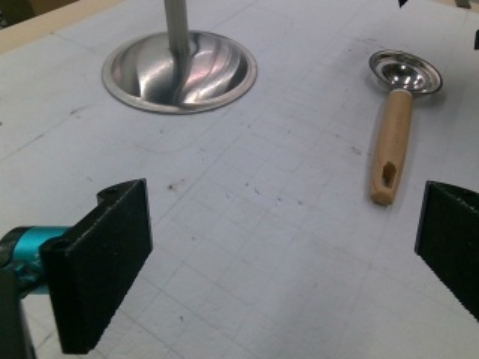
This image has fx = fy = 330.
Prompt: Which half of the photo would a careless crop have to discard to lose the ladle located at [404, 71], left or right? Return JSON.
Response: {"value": "right"}

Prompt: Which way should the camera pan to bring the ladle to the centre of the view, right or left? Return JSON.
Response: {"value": "right"}

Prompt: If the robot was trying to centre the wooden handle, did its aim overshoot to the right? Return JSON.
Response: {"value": "no"}

